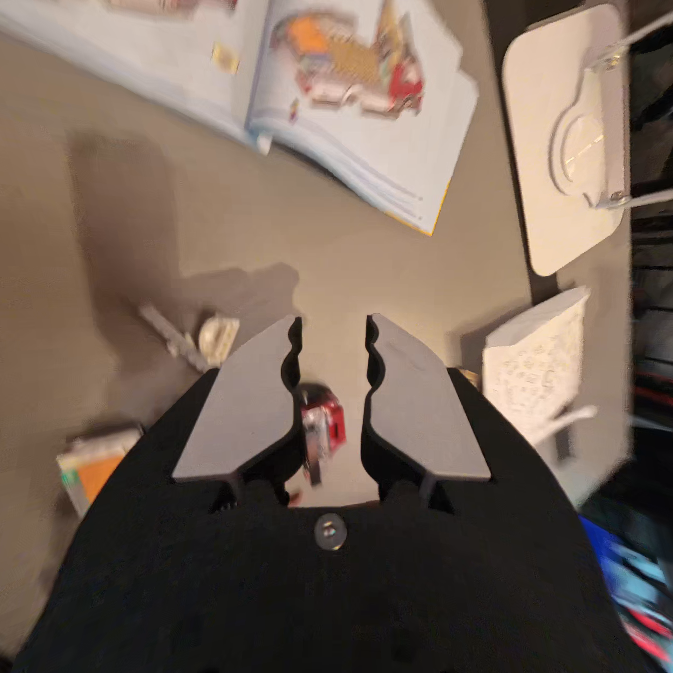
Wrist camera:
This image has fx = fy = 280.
Q1. how far between the small red brick assembly located at (x=324, y=415) and the orange-white assembly located at (x=94, y=462)
A: 4.3 centimetres
B: 2.3 centimetres
C: 15.0 centimetres
D: 8.0 centimetres
A1. C

Q2. Need depth of the small red brick assembly located at (x=324, y=415) from the camera.
A: 21.5 centimetres
B: 9.9 centimetres
C: 4.5 centimetres
D: 2.1 centimetres
A2. A

Q3. How far back from the lens is the orange-white assembly located at (x=94, y=462)?
A: 17.9 centimetres
B: 32.7 centimetres
C: 9.8 centimetres
A3. A

Q4. Tell me how much more distant the spot at (x=655, y=314) is than the spot at (x=29, y=616).
A: 66.6 centimetres
B: 114.2 centimetres
C: 336.5 centimetres
D: 196.1 centimetres
A4. D

Q5. Guess how far the spot at (x=273, y=58) is from the lens.
A: 6.0 centimetres
B: 16.1 centimetres
C: 26.3 centimetres
D: 9.8 centimetres
A5. B

Q6. Does the spot at (x=538, y=163) lie beyond 20 centimetres of the camera?
A: No
B: Yes
A6. B

